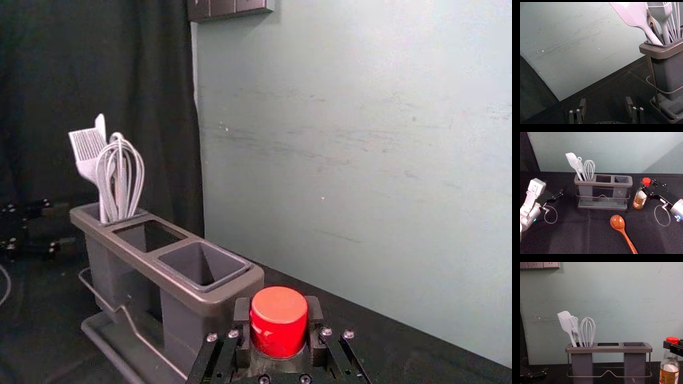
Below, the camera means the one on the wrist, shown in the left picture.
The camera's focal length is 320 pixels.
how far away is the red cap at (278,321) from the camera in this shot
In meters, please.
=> 0.132 m
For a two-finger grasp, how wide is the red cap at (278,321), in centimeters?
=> 2.5 cm
